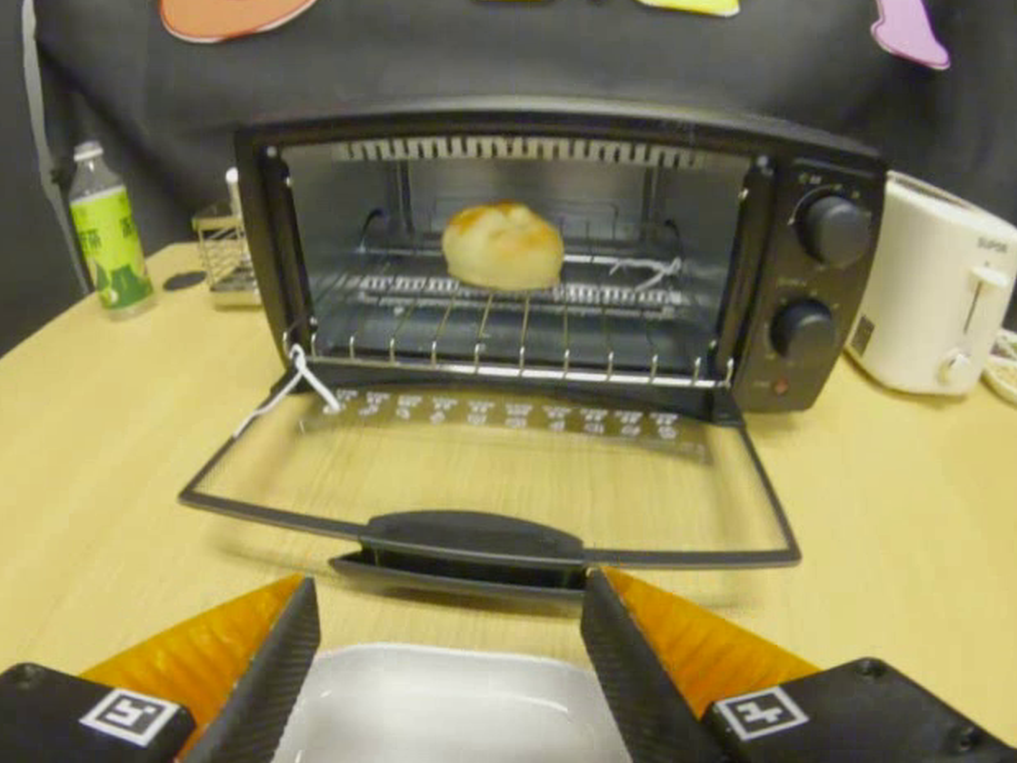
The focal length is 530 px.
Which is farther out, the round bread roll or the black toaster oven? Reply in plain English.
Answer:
Of the two, the round bread roll and the black toaster oven, the farther is the round bread roll.
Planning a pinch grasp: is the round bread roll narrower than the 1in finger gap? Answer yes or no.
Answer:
no
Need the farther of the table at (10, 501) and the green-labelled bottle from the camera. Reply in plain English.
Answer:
Of the pair the table and the green-labelled bottle, the one farther out is the green-labelled bottle.
